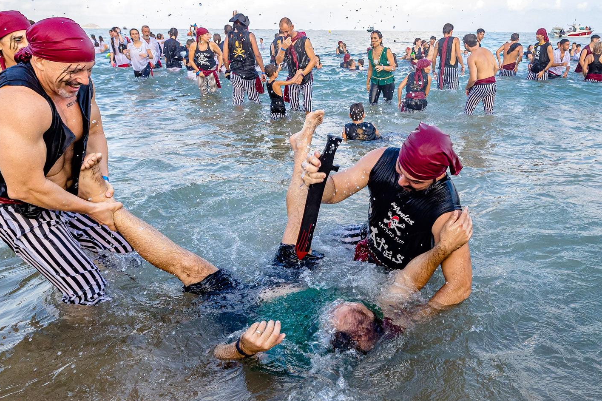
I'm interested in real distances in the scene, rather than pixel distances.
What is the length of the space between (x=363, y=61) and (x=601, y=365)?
72.3 feet

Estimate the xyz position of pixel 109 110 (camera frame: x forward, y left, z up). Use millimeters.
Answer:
(11503, 5102, 2402)

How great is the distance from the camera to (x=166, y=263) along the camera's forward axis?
9.54 ft

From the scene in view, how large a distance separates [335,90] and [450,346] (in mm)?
13448

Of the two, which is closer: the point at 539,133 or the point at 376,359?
the point at 376,359

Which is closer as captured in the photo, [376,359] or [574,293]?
[376,359]

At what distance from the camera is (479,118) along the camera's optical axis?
33.3ft

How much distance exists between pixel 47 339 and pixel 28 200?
3.70 feet

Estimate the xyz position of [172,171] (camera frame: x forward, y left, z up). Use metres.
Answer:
(6.40, 1.90, 0.44)

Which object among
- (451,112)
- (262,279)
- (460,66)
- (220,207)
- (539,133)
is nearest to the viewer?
(262,279)

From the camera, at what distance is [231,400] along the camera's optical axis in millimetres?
2498

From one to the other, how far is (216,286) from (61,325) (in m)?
1.11

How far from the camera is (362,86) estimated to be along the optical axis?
53.4 feet

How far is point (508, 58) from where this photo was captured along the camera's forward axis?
51.1ft

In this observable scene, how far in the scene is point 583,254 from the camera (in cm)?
396

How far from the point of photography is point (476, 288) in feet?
11.6

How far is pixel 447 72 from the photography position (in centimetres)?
1344

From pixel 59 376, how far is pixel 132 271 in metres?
1.22

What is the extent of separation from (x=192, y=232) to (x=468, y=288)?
2.83 metres

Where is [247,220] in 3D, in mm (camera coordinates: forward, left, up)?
(4923, 607, -216)

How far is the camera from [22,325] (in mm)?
3119

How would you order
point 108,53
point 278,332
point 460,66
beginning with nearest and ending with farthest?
point 278,332, point 460,66, point 108,53

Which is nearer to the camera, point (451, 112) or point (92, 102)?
point (92, 102)
